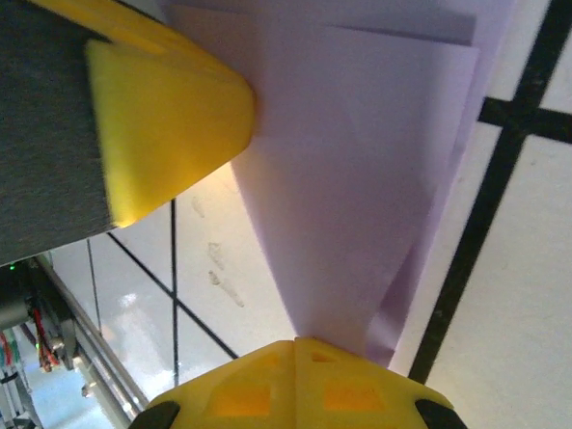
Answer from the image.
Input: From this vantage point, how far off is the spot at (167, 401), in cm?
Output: About 6.4 centimetres.
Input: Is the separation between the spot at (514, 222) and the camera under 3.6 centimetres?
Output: no
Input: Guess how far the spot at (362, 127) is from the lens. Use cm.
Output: Roughly 7.7 centimetres from the viewpoint.
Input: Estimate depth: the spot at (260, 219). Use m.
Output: The spot at (260, 219) sits about 0.107 metres away.
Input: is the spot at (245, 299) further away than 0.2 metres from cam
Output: no
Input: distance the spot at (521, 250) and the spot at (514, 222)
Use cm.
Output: Roughly 0.5 centimetres.
